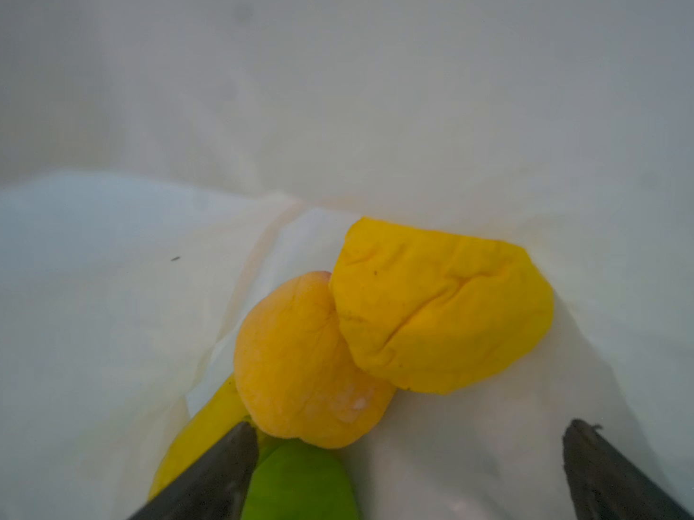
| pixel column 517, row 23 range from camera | 0.16 m |
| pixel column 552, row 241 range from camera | 0.12 m |
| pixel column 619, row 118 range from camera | 0.11 m |
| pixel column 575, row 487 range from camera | 0.08 m |
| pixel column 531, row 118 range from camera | 0.14 m |
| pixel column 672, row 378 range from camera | 0.08 m |
